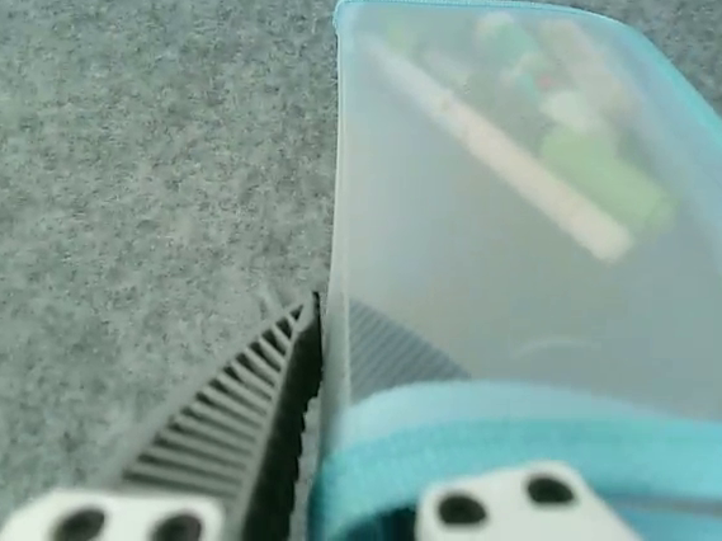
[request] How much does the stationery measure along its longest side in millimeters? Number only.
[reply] 109
